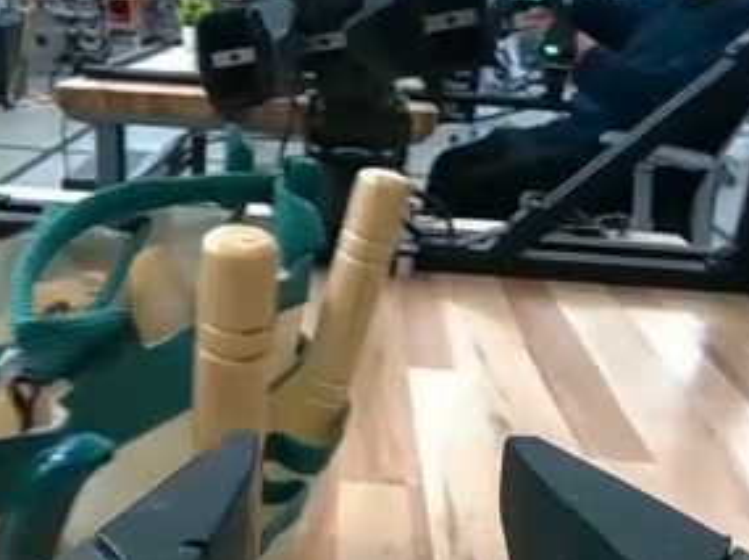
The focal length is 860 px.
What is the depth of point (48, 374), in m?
0.196
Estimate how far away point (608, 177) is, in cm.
72.8
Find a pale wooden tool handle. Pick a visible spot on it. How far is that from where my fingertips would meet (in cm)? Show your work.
Where the fingertips would meet: at (389, 490), depth ≈ 11.0 cm
Pale wooden tool handle: at (377, 211), depth ≈ 26.0 cm
Ahead = object depth - fingertip depth = 26.0 - 11.0 = 15.0 cm
Right of the fingertips ≈ 1.0 cm
Down from the fingertips ≈ -5.8 cm
Total distance = sqrt(ahead^2 + right^2 + down^2) = sqrt(15.0^2 + 1.0^2 + (-5.8)^2) = 16.1 cm
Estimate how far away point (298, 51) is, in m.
0.553
